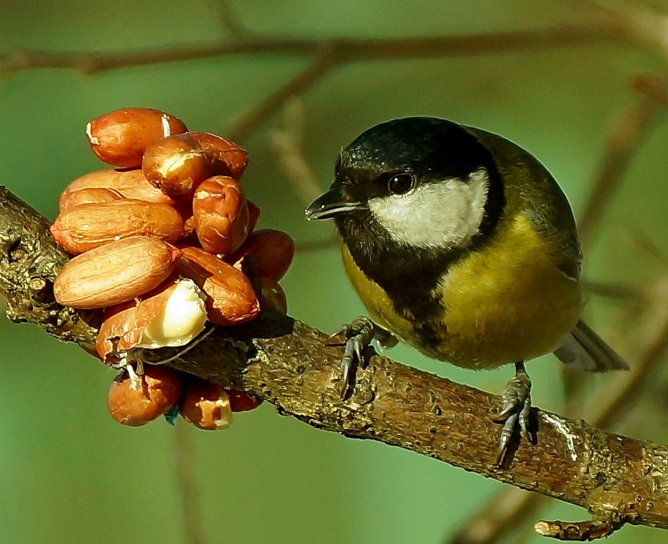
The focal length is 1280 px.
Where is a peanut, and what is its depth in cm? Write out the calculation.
Position in the image: (114, 224)
Opposite edges: (51, 229), (180, 217)
Size in pixels = sqrt((180 - 51)**2 + (229 - 217)**2) = 130 px
True size ~ 1.7 cm
Depth = focal length * true size / size in pixels = 1280 * 1.7 / 130 = 16.7 cm
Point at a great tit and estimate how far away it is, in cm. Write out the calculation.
Position in the image: (460, 255)
Opposite edges: (357, 138), (585, 369)
Size in pixels = sqrt((585 - 357)**2 + (369 - 138)**2) = 325 px
True size ~ 5.8 cm
Depth = focal length * true size / size in pixels = 1280 * 5.8 / 325 = 22.8 cm
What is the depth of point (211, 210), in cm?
17.1
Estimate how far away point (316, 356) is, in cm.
18.6
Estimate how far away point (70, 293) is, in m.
0.168
